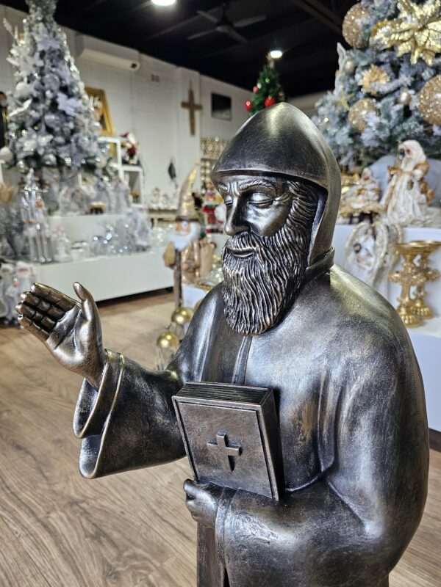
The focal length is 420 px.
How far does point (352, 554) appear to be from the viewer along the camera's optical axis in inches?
20.8

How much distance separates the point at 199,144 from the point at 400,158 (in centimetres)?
633

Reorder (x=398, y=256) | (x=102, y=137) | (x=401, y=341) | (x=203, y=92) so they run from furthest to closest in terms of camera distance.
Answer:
(x=203, y=92) → (x=102, y=137) → (x=398, y=256) → (x=401, y=341)

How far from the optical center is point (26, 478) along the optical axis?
5.37 feet

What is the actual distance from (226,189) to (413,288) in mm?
1844

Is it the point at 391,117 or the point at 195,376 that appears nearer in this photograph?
the point at 195,376

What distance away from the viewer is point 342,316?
57 centimetres

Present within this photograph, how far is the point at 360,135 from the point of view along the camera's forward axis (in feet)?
8.98

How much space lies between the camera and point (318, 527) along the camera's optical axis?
20.7 inches

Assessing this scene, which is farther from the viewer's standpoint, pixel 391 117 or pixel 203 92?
pixel 203 92

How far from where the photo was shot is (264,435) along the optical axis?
1.77 ft

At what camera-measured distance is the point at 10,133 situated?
4.23 m

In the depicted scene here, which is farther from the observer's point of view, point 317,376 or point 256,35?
point 256,35

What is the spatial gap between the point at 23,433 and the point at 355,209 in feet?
6.84

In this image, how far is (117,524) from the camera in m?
1.40

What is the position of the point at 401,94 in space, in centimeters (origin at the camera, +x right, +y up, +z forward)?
(101, 112, 234)

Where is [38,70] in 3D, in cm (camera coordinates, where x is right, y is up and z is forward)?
(-183, 224, 420)

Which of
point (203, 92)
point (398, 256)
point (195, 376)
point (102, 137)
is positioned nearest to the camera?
point (195, 376)

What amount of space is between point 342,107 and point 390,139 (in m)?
0.39

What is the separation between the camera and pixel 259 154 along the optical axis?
555 mm

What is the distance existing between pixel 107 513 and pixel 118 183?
13.4 ft

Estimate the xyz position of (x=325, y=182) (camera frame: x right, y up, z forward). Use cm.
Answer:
(14, 15, 57)

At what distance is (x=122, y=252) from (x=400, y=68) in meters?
3.14
